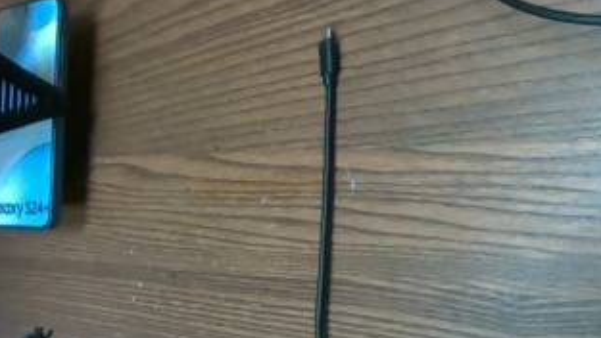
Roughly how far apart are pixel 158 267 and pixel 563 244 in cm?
25.7

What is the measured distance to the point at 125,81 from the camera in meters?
0.451

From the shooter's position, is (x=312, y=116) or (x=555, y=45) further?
(x=312, y=116)

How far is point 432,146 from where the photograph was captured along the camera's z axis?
31.9 centimetres

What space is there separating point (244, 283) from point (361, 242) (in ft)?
0.273

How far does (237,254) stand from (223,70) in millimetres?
115

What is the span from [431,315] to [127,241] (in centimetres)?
22.1

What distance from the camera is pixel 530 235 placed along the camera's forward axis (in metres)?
0.288

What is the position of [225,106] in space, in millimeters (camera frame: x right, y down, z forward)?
(-45, -39, 399)

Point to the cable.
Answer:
(327, 252)

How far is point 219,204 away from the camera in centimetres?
39.7

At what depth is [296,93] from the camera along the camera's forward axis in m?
0.370

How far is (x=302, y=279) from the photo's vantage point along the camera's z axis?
35.9 centimetres

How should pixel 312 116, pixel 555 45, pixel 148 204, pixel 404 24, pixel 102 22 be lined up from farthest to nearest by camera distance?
pixel 102 22
pixel 148 204
pixel 312 116
pixel 404 24
pixel 555 45

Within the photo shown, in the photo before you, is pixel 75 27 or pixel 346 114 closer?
pixel 346 114

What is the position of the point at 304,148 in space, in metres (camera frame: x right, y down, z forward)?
(0.004, -0.012, 0.364)

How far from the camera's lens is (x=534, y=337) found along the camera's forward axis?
0.284 meters

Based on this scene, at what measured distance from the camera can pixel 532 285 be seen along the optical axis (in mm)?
286
